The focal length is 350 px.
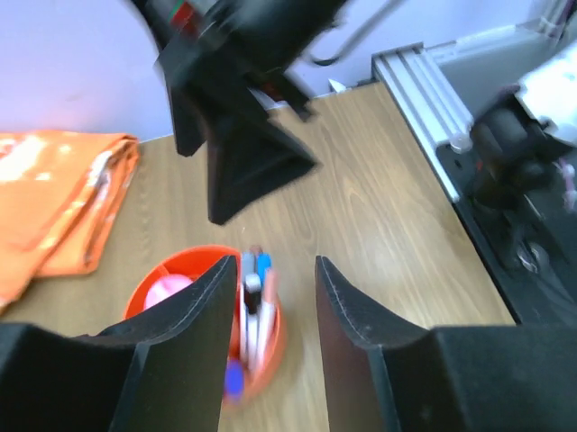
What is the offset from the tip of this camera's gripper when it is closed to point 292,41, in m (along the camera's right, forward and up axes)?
(0.007, 0.019, 0.104)

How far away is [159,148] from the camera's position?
22.32 inches

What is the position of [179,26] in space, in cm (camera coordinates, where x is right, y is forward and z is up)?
(-4.4, 13.9, 7.7)

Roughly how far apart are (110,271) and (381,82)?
1.686 feet

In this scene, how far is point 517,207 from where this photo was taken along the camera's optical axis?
42.7cm

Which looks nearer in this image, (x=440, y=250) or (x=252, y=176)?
(x=252, y=176)

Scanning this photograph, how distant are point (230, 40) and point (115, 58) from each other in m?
0.455

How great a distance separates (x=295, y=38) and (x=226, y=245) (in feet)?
1.091

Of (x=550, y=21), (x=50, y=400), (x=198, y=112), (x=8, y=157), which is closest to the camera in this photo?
(x=50, y=400)

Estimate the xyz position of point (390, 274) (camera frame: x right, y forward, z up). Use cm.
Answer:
(11.9, 42.1, -6.5)

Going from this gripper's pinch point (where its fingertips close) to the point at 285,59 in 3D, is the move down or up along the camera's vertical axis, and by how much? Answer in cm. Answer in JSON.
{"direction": "up", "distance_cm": 9.8}

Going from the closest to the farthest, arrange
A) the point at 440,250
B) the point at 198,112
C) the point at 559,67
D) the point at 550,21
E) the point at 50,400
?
the point at 50,400
the point at 198,112
the point at 559,67
the point at 440,250
the point at 550,21

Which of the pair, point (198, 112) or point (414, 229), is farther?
point (414, 229)

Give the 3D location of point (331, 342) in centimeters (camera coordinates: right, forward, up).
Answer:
(1.0, 8.9, -3.1)

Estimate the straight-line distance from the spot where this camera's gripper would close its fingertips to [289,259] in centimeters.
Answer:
29.8

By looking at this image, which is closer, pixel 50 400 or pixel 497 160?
pixel 50 400

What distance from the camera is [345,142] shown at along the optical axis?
52.8 centimetres

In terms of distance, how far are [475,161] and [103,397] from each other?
20.54 inches

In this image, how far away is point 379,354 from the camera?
43 mm

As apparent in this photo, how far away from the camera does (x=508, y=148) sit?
33.5 centimetres

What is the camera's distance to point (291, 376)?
1.240 ft

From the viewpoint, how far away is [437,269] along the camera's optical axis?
1.369ft

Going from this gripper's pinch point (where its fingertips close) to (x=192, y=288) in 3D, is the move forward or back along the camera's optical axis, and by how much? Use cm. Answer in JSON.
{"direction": "back", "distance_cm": 4.4}

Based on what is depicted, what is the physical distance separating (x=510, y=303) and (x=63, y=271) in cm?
54.6

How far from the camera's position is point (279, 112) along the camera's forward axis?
57.5 centimetres

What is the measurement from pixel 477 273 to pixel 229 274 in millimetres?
375

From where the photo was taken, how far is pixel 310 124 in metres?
0.554
